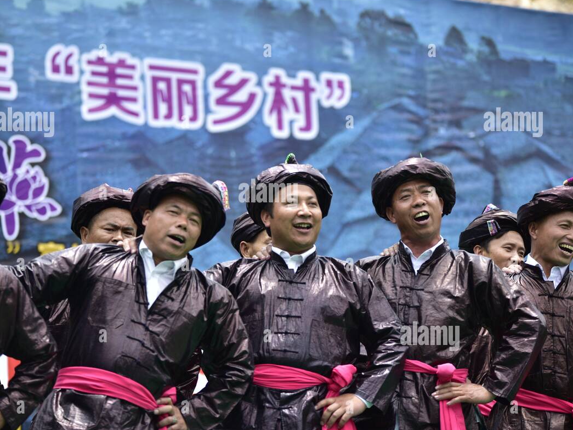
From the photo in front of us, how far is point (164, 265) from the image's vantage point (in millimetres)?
4359

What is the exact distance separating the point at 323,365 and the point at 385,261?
2.86 ft

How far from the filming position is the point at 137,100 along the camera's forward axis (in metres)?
8.81

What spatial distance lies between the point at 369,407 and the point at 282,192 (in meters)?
1.20

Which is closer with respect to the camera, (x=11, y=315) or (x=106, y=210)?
(x=11, y=315)

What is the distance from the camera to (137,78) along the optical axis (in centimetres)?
881

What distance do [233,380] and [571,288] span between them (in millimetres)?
2196

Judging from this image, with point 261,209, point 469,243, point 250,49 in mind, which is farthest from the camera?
point 250,49

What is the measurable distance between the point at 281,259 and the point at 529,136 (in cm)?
645

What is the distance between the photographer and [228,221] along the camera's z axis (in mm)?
8935

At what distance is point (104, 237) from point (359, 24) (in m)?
5.15

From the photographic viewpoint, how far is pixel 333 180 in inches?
372

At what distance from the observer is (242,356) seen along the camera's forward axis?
432 cm

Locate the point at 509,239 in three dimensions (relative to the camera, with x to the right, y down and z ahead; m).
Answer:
(1.57, 0.17, 6.36)

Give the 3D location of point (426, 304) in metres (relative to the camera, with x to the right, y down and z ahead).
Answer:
(0.74, 0.47, 4.78)

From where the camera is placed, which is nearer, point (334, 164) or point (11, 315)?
point (11, 315)

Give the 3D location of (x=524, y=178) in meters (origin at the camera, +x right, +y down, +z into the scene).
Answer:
(2.70, -0.41, 10.22)

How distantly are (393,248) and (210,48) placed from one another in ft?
15.0

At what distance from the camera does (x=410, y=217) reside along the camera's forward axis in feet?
16.2

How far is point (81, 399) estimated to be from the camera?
4060mm

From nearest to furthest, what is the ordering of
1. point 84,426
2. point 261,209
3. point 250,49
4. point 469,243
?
point 84,426, point 261,209, point 469,243, point 250,49

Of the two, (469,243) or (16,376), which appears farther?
(469,243)

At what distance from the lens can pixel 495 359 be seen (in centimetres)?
474
